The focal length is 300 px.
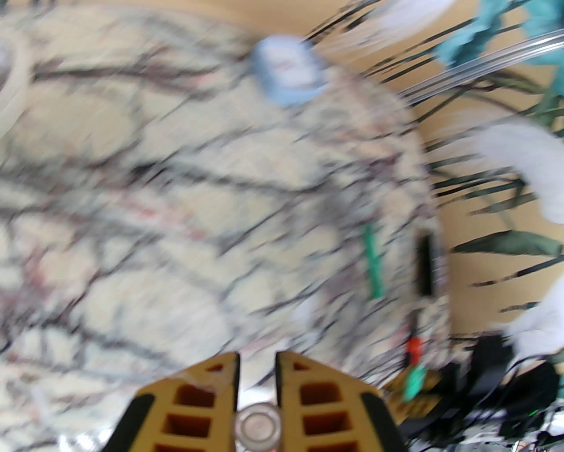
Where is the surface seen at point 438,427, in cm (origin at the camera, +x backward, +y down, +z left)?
(-17.7, 20.3, -17.6)

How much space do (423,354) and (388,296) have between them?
22.4cm

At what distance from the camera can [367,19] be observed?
15.04 inches

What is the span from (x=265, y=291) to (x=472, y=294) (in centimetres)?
65.9

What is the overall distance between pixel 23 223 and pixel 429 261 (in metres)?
0.611

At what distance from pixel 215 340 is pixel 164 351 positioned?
0.050 m

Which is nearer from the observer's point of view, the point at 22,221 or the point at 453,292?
the point at 22,221

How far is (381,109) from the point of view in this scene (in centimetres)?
54.1

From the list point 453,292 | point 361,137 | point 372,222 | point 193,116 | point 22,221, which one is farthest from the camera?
point 453,292

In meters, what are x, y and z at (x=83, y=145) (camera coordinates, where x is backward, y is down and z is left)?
(-0.211, -0.061, 0.146)

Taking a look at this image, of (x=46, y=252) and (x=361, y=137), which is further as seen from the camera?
(x=361, y=137)

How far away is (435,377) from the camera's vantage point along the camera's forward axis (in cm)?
21.8

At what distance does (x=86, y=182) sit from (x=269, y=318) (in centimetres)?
21.4

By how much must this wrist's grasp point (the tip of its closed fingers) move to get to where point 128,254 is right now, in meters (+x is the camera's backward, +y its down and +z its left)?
(-0.129, -0.015, 0.097)

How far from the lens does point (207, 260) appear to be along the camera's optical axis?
0.859 feet

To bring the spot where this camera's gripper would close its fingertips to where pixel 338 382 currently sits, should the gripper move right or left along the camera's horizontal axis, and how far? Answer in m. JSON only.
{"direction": "right", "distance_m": 0.027}

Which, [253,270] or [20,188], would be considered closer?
[20,188]

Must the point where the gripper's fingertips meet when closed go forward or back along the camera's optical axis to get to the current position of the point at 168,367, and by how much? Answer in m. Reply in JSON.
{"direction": "forward", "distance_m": 0.127}

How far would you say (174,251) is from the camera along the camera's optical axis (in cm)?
24.5

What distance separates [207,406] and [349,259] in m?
0.343

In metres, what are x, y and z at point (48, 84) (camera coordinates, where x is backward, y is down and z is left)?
(-0.193, -0.121, 0.190)

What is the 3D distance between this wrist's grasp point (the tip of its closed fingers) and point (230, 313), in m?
0.179

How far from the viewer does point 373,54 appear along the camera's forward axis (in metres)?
0.498

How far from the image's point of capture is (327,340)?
1.083ft

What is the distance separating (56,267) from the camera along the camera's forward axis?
18.3 centimetres

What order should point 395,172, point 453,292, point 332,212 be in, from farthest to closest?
point 453,292 → point 395,172 → point 332,212

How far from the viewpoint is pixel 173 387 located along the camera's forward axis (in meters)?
0.065
